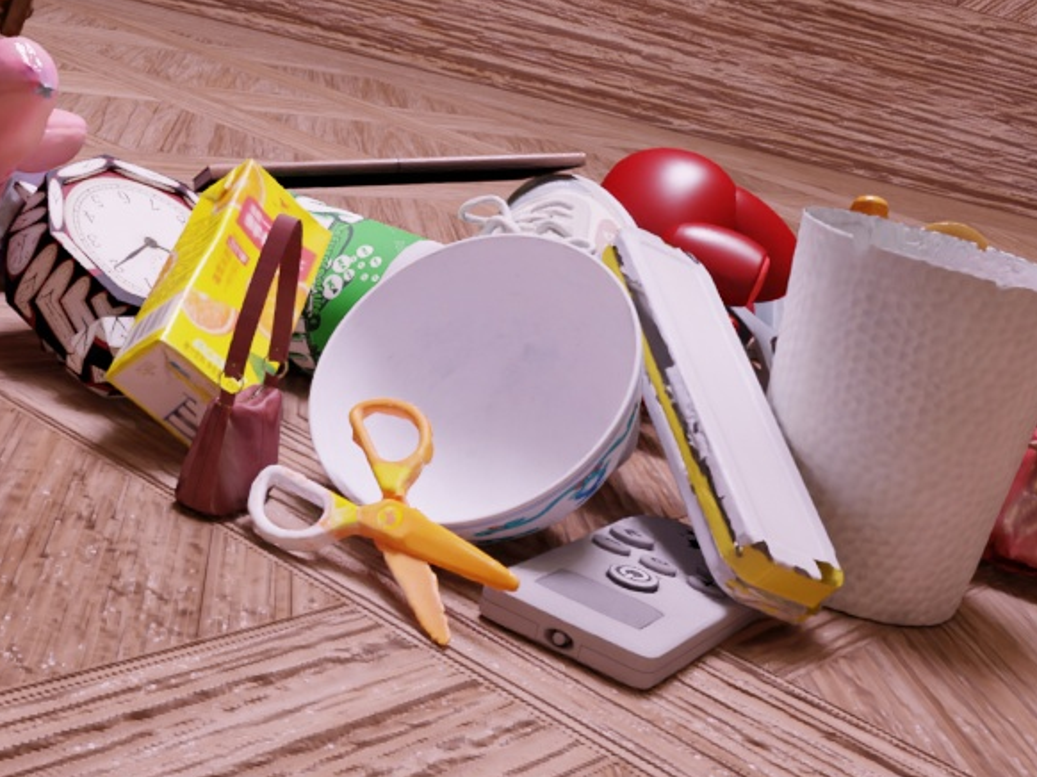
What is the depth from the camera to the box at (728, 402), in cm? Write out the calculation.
Opposite edges: (633, 229), (796, 623)
Physical span across the view ≈ 18.8 cm
Span in the image = sqrt((796 - 633)^2 + (623 - 229)^2) = 426 px
Focal length ≈ 1630 px
Depth = focal length * physical span / span in the image = 1630 * 18.8 / 426 = 71.9 cm
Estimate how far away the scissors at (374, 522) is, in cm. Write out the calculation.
Opposite edges: (366, 399), (502, 591)
Physical span across the view ≈ 8.9 cm
Span in the image = sqrt((502 - 366)^2 + (591 - 399)^2) = 235 px
Depth = focal length * physical span / span in the image = 1630 * 8.9 / 235 = 61.7 cm
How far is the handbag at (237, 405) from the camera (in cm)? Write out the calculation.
Opposite edges: (300, 219), (193, 514)
Physical span across the view ≈ 12.5 cm
Span in the image = sqrt((300 - 193)^2 + (514 - 219)^2) = 314 px
Depth = focal length * physical span / span in the image = 1630 * 12.5 / 314 = 64.9 cm
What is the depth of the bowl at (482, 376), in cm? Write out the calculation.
Opposite edges: (309, 389), (642, 389)
Physical span across the view ≈ 14.2 cm
Span in the image = 642 - 309 = 333 px
Depth = focal length * physical span / span in the image = 1630 * 14.2 / 333 = 69.5 cm
